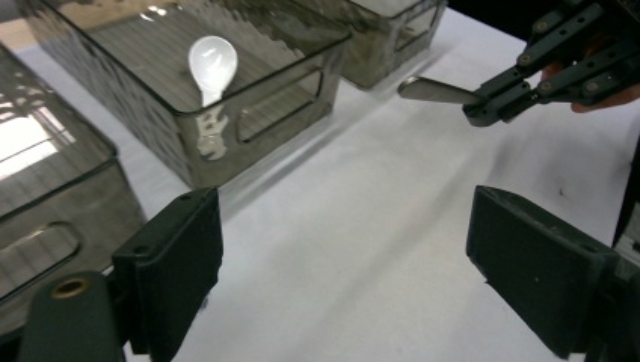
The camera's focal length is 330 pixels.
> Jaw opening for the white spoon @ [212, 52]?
41mm
